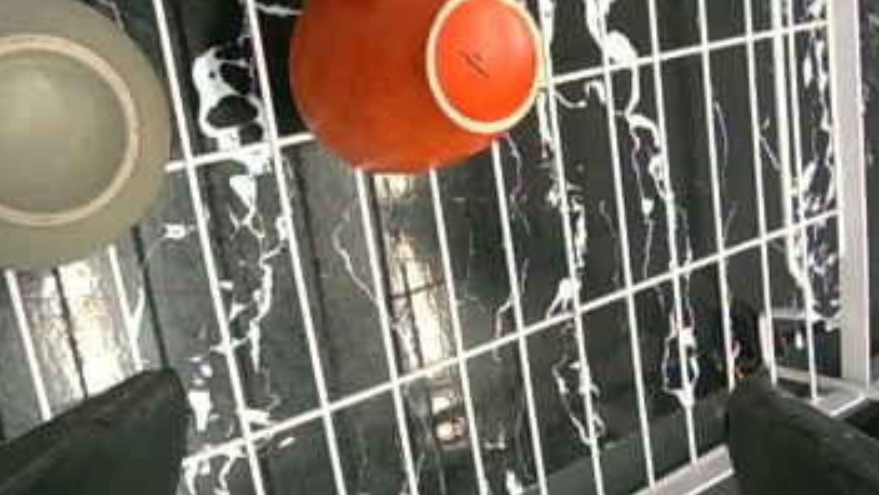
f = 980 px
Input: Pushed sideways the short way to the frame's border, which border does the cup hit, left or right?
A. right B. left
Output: B.
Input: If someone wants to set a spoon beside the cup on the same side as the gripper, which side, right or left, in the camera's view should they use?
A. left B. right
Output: B.
